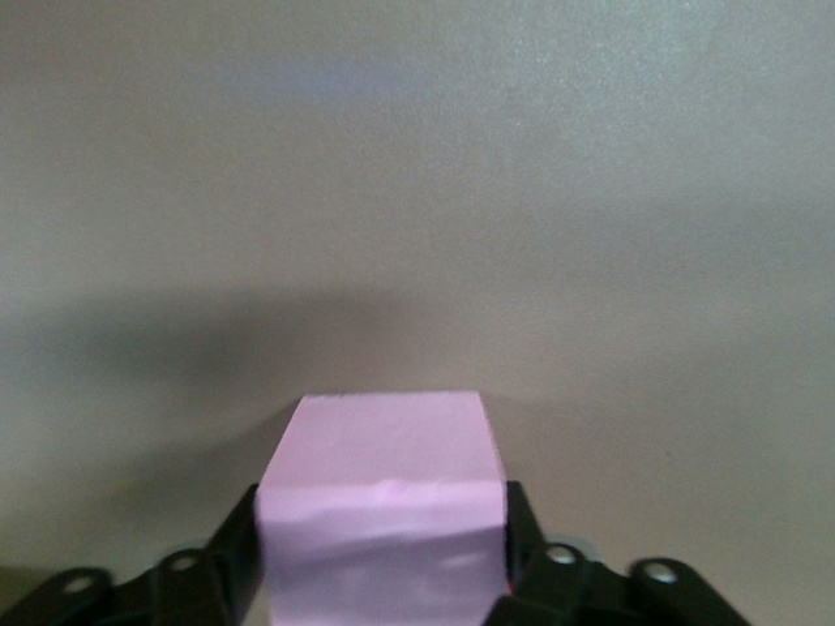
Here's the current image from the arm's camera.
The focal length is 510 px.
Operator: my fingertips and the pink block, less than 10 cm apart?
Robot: yes
